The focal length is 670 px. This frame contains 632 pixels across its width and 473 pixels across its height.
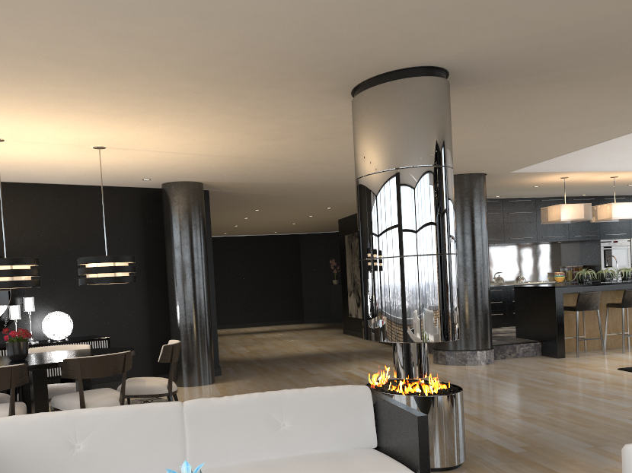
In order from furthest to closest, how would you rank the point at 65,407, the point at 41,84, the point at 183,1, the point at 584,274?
the point at 584,274, the point at 65,407, the point at 41,84, the point at 183,1

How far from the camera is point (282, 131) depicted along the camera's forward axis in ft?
20.8

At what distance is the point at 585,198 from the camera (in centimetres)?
1348

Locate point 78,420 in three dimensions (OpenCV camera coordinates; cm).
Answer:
(-111, 86, 309)

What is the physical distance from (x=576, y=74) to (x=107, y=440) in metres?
3.99

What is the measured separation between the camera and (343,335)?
15.4 m

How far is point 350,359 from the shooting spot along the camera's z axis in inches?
430

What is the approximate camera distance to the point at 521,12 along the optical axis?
12.2 ft

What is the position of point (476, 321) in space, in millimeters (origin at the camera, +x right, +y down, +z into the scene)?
(2290, 1208, 9472)

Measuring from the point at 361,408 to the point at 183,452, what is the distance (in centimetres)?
91

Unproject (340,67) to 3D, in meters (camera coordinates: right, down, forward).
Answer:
(0.16, -1.10, 4.53)

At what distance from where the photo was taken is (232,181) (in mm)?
9270

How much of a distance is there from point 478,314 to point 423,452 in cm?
691

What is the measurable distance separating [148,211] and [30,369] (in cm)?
414

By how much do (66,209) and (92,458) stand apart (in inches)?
247

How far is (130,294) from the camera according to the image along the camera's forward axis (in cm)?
917

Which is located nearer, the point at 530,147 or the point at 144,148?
the point at 144,148

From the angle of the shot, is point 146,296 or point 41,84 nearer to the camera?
point 41,84

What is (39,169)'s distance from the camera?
7.68 m

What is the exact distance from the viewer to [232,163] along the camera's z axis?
25.8 ft

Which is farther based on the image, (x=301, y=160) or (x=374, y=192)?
(x=301, y=160)

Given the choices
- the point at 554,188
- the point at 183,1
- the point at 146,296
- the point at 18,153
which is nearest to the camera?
the point at 183,1

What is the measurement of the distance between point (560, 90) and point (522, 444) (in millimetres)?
2781
